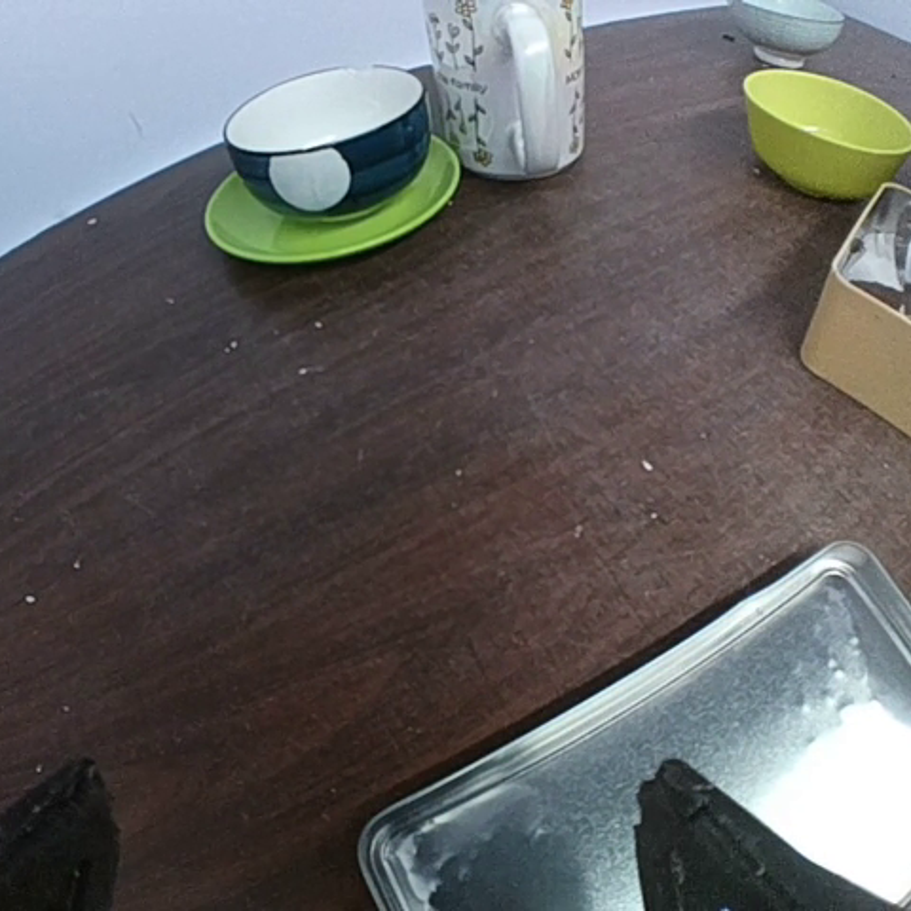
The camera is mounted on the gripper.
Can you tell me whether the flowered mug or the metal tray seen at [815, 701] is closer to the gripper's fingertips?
The metal tray.
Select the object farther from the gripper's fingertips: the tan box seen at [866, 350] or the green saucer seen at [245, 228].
The green saucer.
